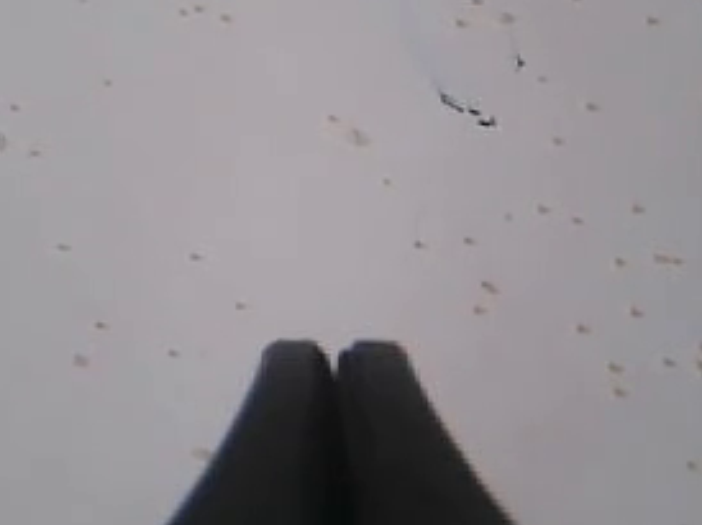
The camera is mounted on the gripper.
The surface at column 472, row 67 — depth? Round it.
29 cm
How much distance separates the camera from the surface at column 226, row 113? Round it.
31 cm
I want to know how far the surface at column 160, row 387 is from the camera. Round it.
32 cm
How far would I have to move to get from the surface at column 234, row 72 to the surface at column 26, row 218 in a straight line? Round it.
7 cm
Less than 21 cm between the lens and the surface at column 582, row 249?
No
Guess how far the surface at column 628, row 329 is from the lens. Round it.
29 cm
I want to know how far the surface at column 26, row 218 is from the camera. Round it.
33 cm
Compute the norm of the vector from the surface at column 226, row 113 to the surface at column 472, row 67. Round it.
6 cm
